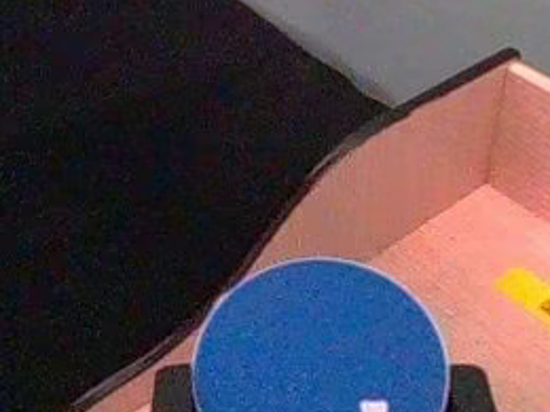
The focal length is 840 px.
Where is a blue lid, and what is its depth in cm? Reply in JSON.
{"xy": [318, 360], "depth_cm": 14.9}
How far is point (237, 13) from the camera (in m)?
0.580
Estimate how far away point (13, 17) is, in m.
0.585
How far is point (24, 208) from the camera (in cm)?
43.1
